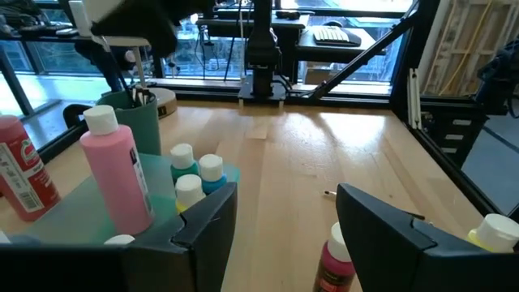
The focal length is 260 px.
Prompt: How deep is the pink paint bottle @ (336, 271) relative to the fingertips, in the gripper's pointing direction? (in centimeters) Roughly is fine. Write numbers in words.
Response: eight centimetres

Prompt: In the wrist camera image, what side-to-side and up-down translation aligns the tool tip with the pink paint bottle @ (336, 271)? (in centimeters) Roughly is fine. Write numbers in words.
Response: right by five centimetres / down by twelve centimetres

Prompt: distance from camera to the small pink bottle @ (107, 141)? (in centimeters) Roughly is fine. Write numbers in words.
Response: twenty-six centimetres

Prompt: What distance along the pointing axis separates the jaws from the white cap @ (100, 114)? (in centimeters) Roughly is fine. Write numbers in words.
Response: sixteen centimetres

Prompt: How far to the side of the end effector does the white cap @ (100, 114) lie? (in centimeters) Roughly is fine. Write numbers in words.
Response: left by seventeen centimetres

